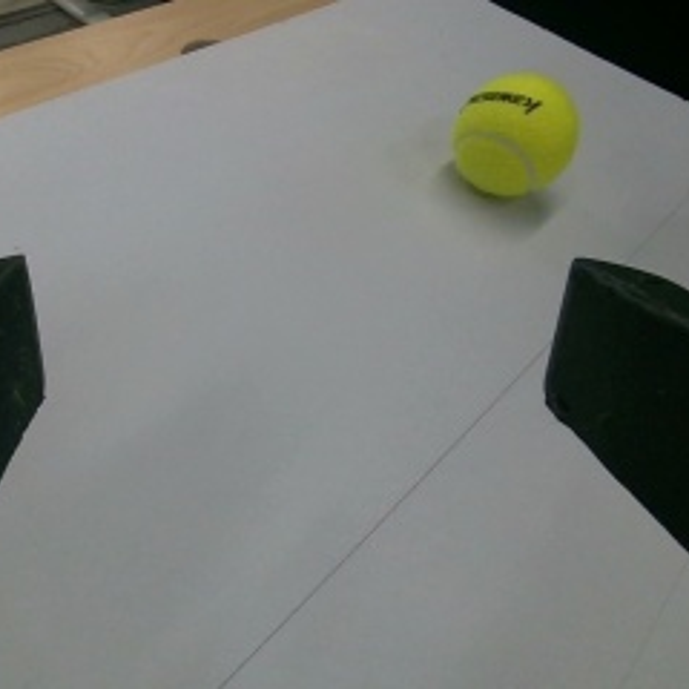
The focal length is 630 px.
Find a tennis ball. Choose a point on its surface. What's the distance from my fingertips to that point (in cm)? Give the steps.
Where the fingertips would meet: at (282, 317), depth ~ 10.8 cm
Tennis ball: at (521, 122), depth ~ 32.3 cm
Ahead = object depth - fingertip depth = 32.3 - 10.8 = 21.5 cm
Right of the fingertips ~ 13.4 cm
Down from the fingertips ~ -11.2 cm
Distance = sqrt(ahead**2 + right**2 + down**2) = sqrt(21.5**2 + 13.4**2 + (-11.2)**2) = 27.7 cm
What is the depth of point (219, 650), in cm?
19.5
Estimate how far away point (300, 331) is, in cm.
28.3
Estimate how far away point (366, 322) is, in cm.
29.1
